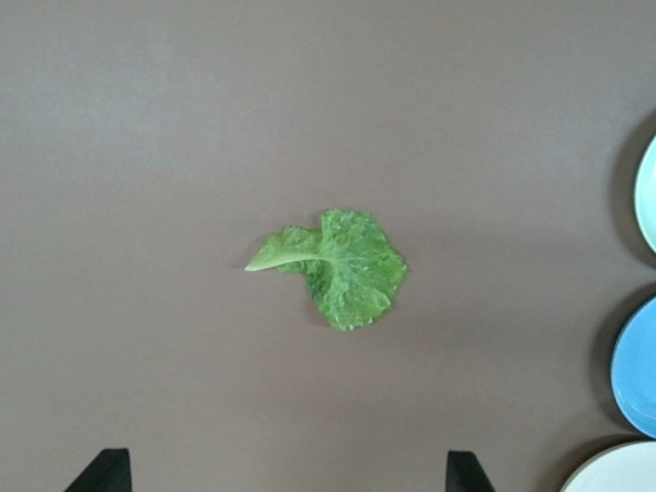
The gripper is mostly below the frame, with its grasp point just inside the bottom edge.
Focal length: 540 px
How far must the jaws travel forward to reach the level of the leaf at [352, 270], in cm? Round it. approx. 43 centimeters
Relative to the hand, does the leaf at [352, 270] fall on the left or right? right
